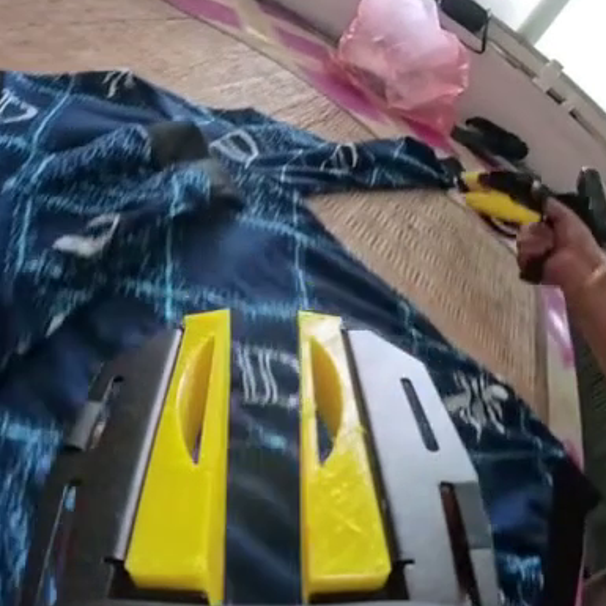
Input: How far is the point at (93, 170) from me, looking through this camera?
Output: The camera is 0.297 m from the point at (93, 170).
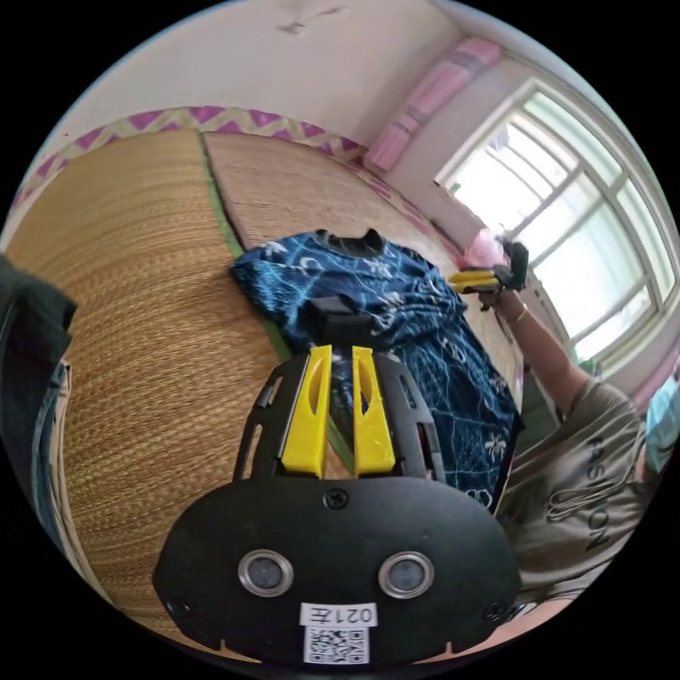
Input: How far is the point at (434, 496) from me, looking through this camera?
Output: The camera is 0.044 m from the point at (434, 496).
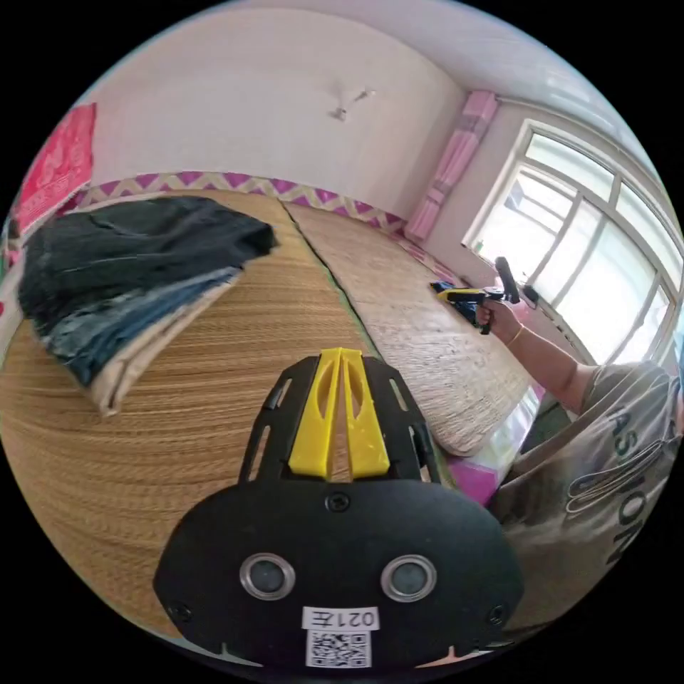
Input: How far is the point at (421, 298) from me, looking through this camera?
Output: The camera is 0.726 m from the point at (421, 298).
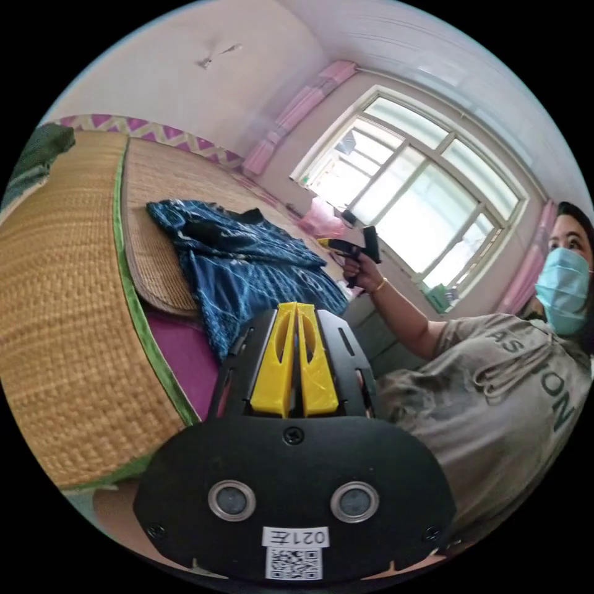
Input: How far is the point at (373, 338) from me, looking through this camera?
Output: The camera is 1.478 m from the point at (373, 338).
